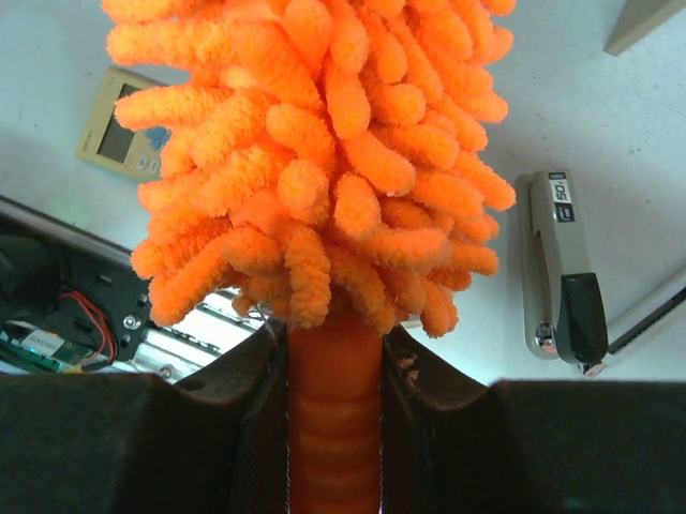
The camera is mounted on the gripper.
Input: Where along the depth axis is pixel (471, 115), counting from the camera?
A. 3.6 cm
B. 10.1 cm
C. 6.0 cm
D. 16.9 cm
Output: B
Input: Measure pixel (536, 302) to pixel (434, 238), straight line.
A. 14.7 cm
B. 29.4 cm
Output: B
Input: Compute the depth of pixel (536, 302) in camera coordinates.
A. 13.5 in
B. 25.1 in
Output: A
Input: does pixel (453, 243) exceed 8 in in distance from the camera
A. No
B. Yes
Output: A
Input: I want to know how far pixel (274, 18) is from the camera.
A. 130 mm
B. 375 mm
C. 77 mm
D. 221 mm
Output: C
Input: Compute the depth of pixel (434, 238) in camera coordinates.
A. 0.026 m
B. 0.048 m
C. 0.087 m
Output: C
